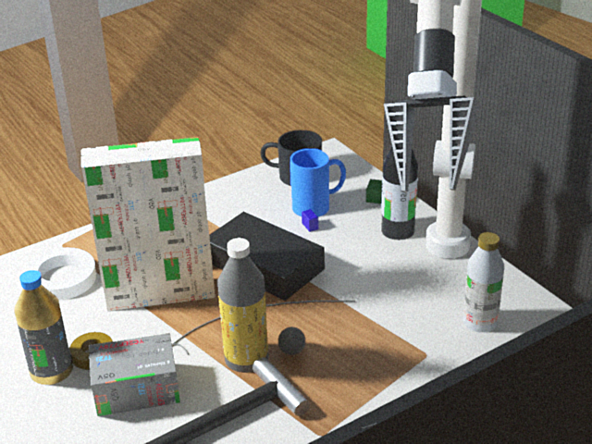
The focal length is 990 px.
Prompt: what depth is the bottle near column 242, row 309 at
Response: about 1.41 m

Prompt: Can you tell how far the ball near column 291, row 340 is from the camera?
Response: about 1.49 m

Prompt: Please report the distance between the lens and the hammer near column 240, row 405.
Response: about 1.40 m

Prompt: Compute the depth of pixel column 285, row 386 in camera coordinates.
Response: about 1.42 m

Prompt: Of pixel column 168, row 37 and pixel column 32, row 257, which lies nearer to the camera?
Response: pixel column 32, row 257

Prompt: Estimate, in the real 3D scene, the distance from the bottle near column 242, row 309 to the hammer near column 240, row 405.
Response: about 0.13 m

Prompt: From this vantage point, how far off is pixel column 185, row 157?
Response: about 1.47 m

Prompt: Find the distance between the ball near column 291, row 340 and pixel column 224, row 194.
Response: about 0.48 m

